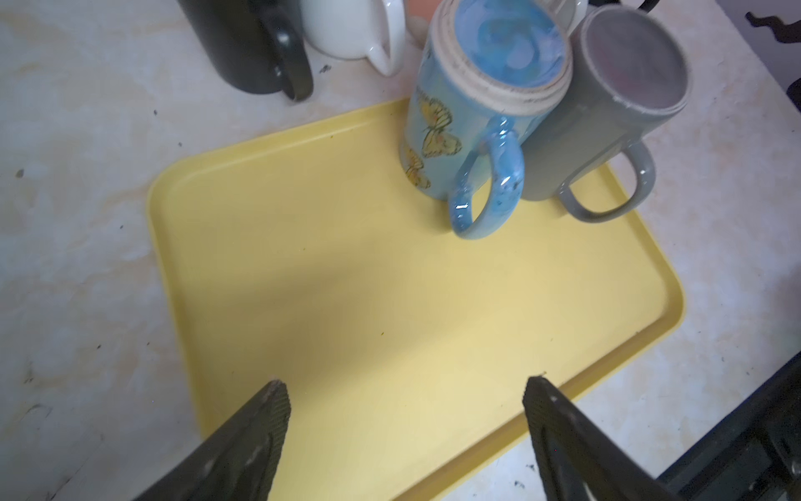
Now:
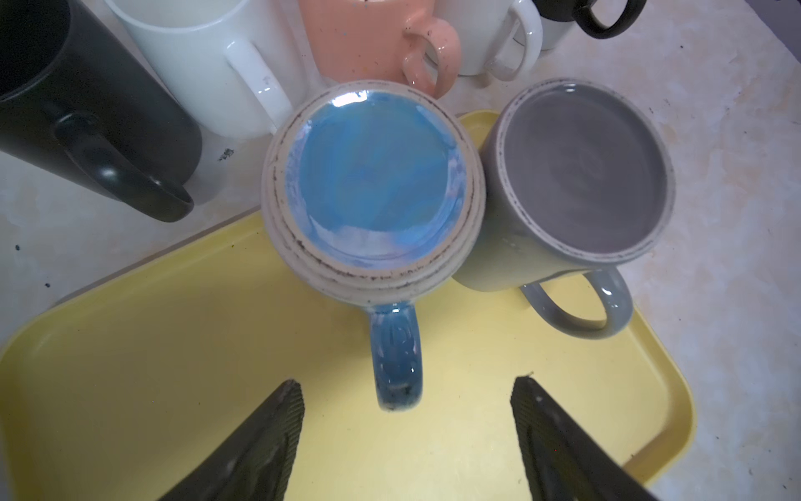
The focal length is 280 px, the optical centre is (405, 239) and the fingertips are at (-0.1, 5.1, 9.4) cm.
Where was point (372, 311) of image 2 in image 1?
[503, 123]
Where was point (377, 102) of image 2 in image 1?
out of view
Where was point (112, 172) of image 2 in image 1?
[286, 38]
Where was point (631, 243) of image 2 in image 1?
[669, 105]
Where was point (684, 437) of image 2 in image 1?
[676, 319]
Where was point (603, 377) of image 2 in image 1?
[614, 273]
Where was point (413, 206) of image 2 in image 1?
[532, 59]
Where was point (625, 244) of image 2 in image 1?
[666, 105]
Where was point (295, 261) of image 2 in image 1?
[459, 76]
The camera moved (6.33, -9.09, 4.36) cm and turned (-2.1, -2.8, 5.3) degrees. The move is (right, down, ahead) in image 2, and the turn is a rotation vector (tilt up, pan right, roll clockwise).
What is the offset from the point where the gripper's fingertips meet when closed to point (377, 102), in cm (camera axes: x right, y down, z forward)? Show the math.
Same point in image 1: out of view, so can't triangulate
Depth by eye ≈ 10.7 cm
Right of the camera ≈ -1.1 cm
Down from the camera ≈ -4.9 cm
From the fingertips = (right, down, depth) - fingertips = (-1.1, -4.9, 10.7) - (-0.1, 5.1, 9.4) = (-1.0, -10.0, 1.3) cm
Is that point where the fingertips would close? no
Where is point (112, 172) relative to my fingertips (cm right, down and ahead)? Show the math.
Same point in image 1: (286, 38)
Lens distortion: small
Without the rotation = (286, 38) rotated by (2.1, 2.8, -5.3) degrees = (280, 38)
Disparity in x = 280 - 112 = 168 px
Pixels from centre = 280 - 405 = -125 px
Depth = (focal length · move right - pixels from centre · move ahead) / disparity = (280 · 6.33 - (-125) · 4.36) / 168 = (1772.4 - (-545)) / 168 = 2317.4 / 168 = 13.8 cm
Right of the camera ≈ -14.5 cm
Down from the camera ≈ -3.1 cm
From the fingertips = (right, down, depth) - fingertips = (-14.5, -3.1, 13.8) - (-0.1, 5.1, 9.4) = (-14.4, -8.2, 4.4) cm
Is that point where the fingertips would close? no
